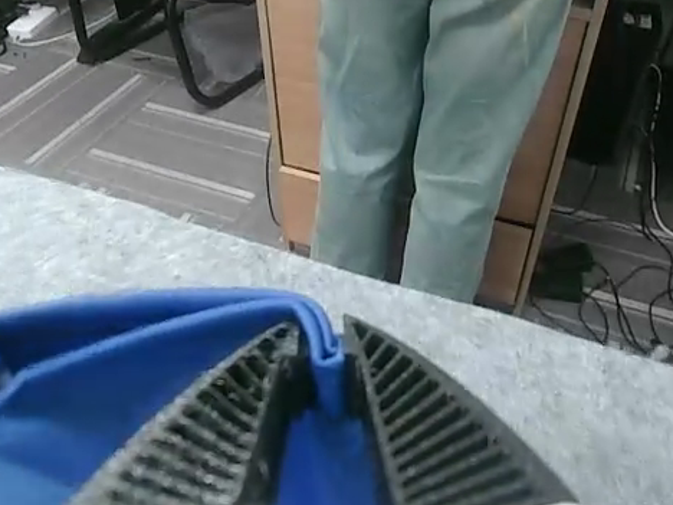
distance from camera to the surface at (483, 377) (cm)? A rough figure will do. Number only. 34
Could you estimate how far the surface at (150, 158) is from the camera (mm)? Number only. 1533
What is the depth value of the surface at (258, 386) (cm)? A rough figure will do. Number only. 11
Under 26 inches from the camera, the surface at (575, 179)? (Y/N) N.
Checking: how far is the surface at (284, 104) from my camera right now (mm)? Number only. 1118
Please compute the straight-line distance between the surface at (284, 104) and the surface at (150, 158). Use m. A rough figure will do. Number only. 0.54
